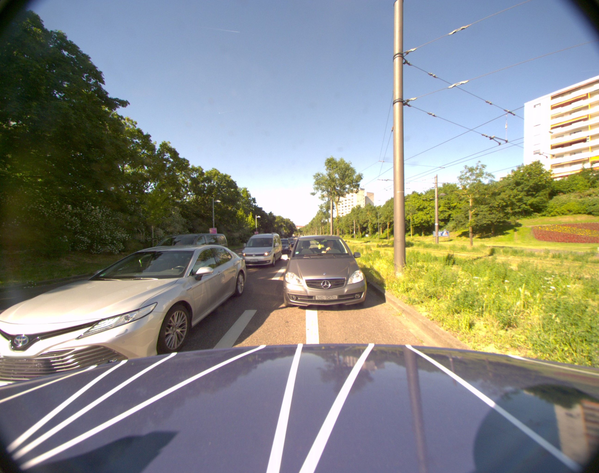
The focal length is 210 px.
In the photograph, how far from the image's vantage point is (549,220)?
33.4 meters

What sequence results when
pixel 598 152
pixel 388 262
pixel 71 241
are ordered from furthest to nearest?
pixel 598 152, pixel 71 241, pixel 388 262

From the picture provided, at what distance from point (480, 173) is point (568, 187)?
1365 inches

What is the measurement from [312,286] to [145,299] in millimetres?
2599

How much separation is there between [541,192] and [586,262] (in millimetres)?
35911

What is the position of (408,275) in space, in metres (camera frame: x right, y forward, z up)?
(2.96, 5.76, -1.01)

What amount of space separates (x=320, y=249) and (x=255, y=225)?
4809cm

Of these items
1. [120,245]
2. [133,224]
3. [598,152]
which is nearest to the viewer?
[120,245]

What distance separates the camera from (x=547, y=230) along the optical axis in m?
30.9

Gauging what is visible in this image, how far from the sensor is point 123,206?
18.1 m

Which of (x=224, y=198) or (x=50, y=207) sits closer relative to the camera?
(x=50, y=207)

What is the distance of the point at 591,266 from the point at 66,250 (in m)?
27.1

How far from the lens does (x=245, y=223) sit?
40204 millimetres

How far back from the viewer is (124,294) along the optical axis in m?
2.96

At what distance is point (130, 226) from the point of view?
17791 millimetres

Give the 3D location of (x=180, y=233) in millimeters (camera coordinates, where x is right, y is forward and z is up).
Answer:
(-14134, 24646, 609)

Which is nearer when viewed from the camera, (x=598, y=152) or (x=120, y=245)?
(x=120, y=245)

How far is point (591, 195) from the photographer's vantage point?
107 feet

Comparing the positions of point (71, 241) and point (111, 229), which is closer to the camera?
point (71, 241)

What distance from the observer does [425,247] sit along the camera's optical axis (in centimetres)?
2036

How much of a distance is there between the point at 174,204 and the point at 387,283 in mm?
25578

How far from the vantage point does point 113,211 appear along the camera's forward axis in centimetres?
1843

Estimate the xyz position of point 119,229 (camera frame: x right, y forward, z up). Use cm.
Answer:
(-1430, 1658, 70)
